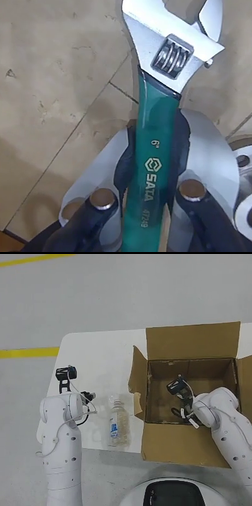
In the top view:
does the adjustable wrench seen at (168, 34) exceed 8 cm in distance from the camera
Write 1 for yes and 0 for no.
1

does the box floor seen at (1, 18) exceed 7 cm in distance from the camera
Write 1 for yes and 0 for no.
1

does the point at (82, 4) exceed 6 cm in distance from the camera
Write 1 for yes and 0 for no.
1

